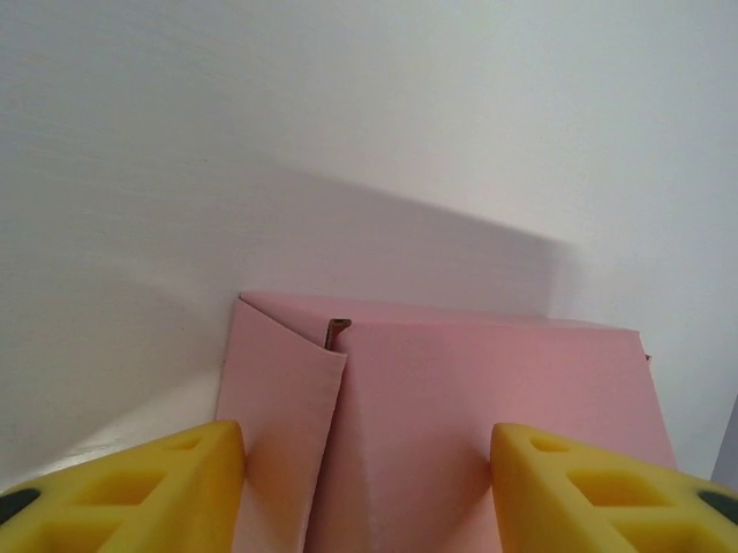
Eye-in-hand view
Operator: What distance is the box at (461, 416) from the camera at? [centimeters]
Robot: 9.2
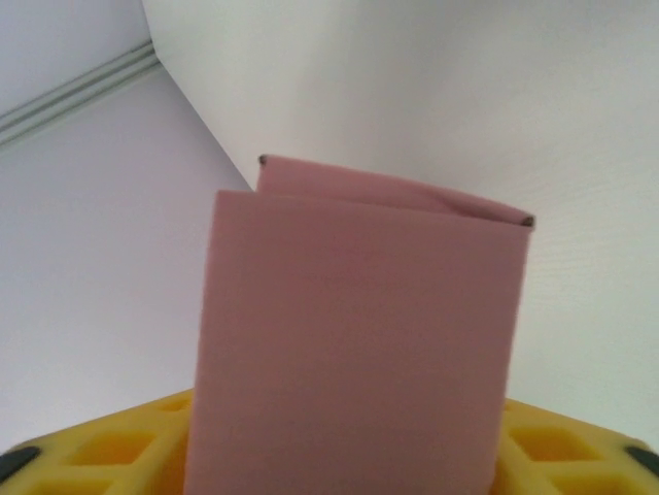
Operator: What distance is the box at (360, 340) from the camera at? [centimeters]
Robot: 5.9
